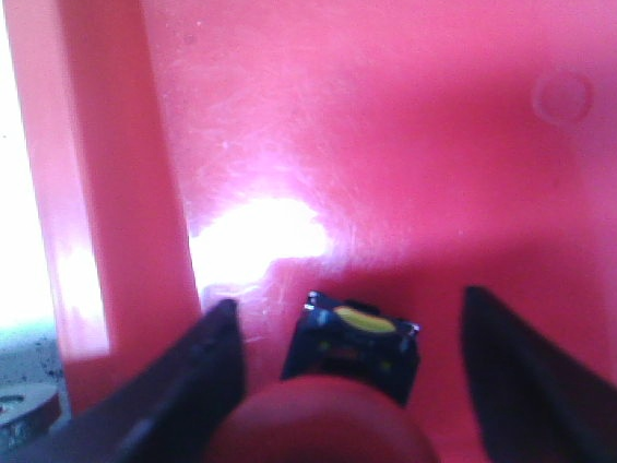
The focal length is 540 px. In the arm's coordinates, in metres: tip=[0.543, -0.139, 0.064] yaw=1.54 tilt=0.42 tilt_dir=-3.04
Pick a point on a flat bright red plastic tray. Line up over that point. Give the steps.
Flat bright red plastic tray: pixel (415, 135)
Spot straight below the gripper: (359, 335)
Error right in the picture ≈ 0.016 m
Error up in the picture ≈ 0.049 m
Picture right, in the arm's axes = (cos(yaw), sin(yaw)) = (cos(1.54), sin(1.54)) = (0.031, 1.000)
Picture up, in the arm's axes = (-sin(yaw), cos(yaw)) = (-1.000, 0.031)
Move = error right · picture right + error up · picture up = 0.016 · (0.031, 1.000) + 0.049 · (-1.000, 0.031) = (-0.049, 0.018) m
Goal = tip + move = (0.543, -0.139) + (-0.049, 0.018) = (0.494, -0.121) m
Length of the move = √((-0.049)² + 0.018²) = 0.052 m
Lined up before moving (within 0.02 m)? 0.052 ≥ 0.02, so no
